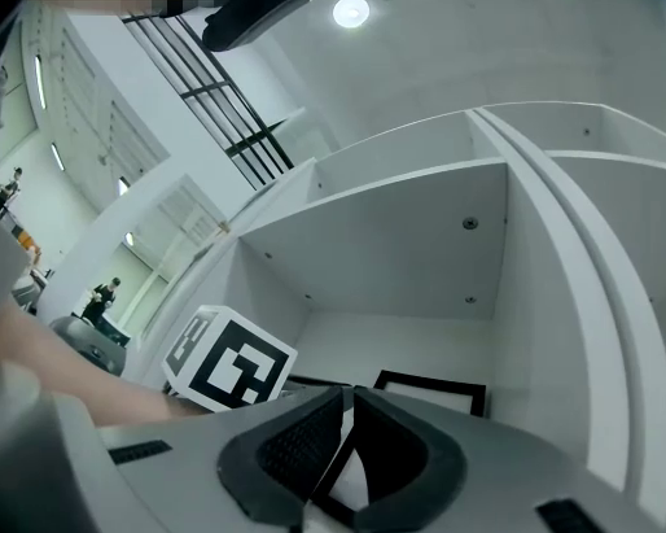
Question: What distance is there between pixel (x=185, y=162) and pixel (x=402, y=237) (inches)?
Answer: 78.2

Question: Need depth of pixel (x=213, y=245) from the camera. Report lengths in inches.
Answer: 14.4

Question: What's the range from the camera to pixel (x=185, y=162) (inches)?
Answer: 55.1

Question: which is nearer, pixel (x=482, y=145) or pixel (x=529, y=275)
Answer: pixel (x=529, y=275)

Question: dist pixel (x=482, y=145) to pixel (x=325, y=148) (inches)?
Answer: 137.0

